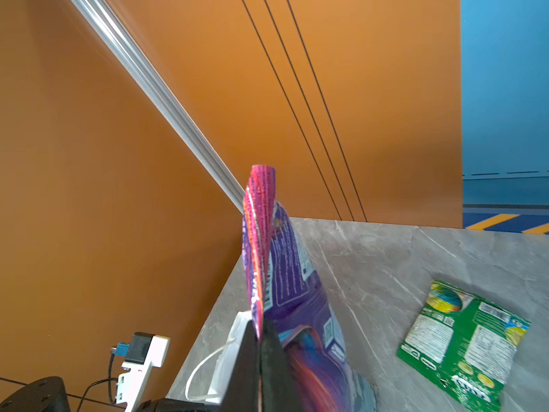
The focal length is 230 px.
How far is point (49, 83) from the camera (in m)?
0.483
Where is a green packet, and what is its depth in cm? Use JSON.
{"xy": [463, 339], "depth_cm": 37.8}
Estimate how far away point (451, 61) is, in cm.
32.3
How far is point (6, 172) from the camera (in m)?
0.439
